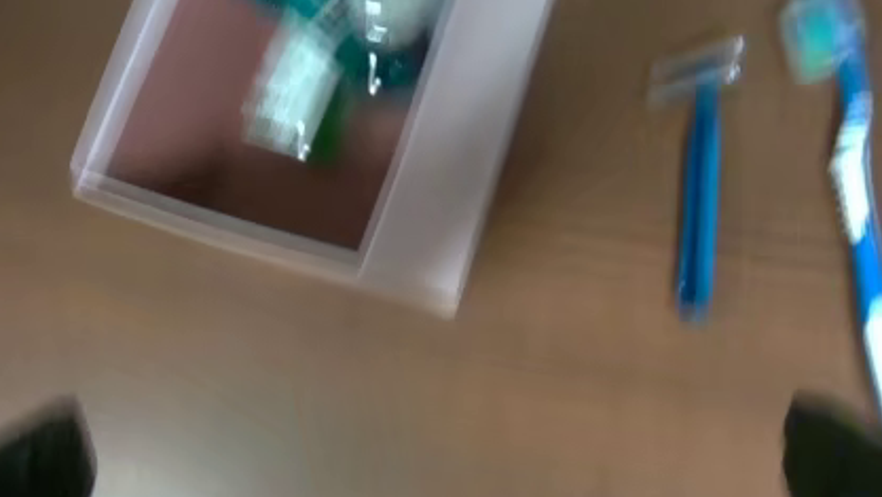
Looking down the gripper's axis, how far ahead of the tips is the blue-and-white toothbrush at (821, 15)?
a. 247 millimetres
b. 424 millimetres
a

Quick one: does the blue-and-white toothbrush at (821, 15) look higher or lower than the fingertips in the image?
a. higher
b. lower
a

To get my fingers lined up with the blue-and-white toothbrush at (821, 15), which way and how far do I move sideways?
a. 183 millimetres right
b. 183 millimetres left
a

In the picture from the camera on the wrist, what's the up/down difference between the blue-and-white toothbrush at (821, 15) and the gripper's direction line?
15 millimetres up

